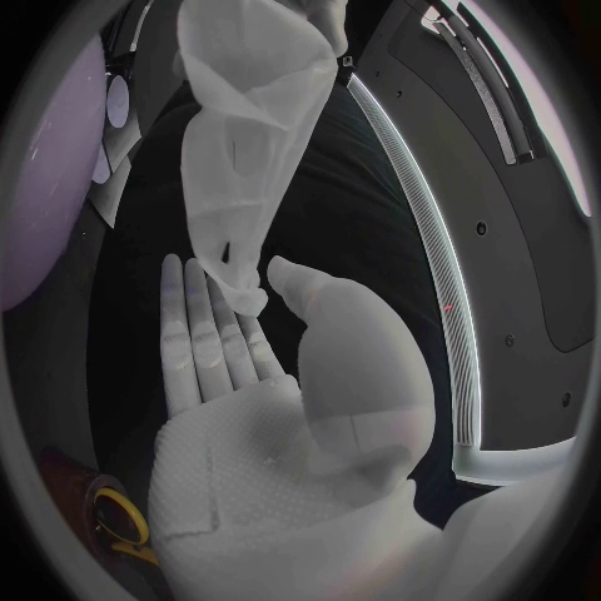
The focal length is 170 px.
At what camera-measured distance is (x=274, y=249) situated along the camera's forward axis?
62.5cm

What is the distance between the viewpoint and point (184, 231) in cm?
51.7

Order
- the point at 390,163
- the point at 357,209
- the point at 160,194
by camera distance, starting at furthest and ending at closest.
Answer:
the point at 390,163 > the point at 357,209 > the point at 160,194

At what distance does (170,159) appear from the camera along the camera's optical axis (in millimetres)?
545

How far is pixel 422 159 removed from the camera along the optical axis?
42.72 inches

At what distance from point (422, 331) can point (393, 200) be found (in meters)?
0.791

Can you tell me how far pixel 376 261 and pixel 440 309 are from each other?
0.737 meters

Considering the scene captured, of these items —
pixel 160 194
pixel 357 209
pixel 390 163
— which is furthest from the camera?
pixel 390 163

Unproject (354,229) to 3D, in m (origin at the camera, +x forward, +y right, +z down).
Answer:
(0.819, 0.298, -0.293)

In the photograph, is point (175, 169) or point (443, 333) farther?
point (443, 333)

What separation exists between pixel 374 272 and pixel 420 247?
67.4 cm

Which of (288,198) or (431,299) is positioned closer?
(288,198)

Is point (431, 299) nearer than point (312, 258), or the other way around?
point (312, 258)

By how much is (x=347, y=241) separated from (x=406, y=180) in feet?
3.517

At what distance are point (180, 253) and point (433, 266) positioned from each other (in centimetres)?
158.9

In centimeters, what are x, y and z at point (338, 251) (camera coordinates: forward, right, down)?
(74.0, 18.7, -17.9)

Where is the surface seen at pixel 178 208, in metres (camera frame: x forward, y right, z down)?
(0.525, -0.456, -0.285)

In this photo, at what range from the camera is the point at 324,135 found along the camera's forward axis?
38.12 inches

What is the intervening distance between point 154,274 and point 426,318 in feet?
4.697

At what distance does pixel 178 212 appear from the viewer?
1.714ft

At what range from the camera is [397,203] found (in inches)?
43.79

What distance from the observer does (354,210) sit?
2.818 feet

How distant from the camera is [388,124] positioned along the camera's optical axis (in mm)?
1284
